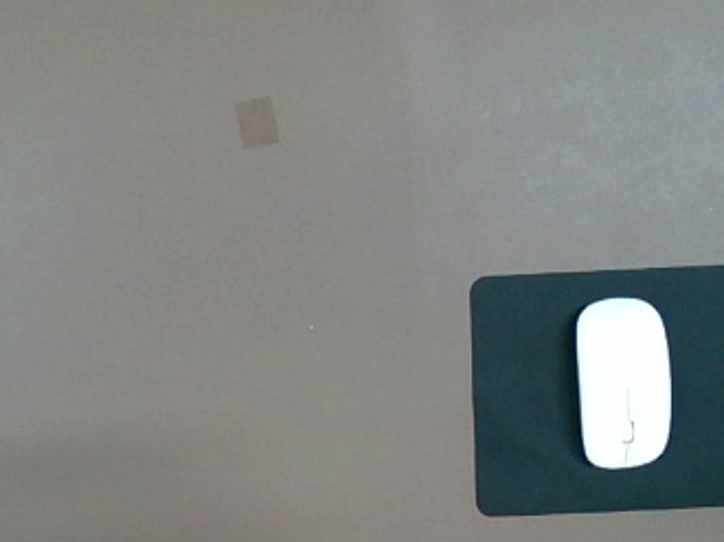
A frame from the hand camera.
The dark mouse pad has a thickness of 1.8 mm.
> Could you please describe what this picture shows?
A white computer mouse rests on a dark mouse pad on a plain brownish-grey surface, with a small brown rectangular patch farther to the left.
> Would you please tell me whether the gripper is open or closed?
No gripper is visible.
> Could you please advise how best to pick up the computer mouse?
Grip it gently by its two long sides and lift it straight up.
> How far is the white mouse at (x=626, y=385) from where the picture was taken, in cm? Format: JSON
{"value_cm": 54.8}
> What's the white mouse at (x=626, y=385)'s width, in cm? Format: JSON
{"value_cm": 5.9}
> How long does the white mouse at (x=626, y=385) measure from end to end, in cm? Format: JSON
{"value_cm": 11.0}
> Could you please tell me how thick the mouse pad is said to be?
The mouse pad is said to be 1.8 mm thick.
